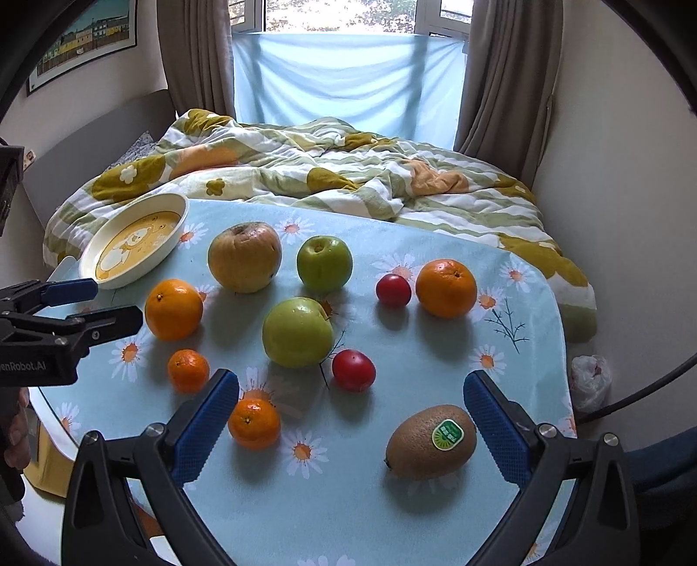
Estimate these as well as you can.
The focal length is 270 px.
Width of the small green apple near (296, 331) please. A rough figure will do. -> 5 centimetres
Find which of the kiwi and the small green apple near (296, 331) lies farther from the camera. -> the small green apple
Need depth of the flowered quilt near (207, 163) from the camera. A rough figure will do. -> 78 centimetres
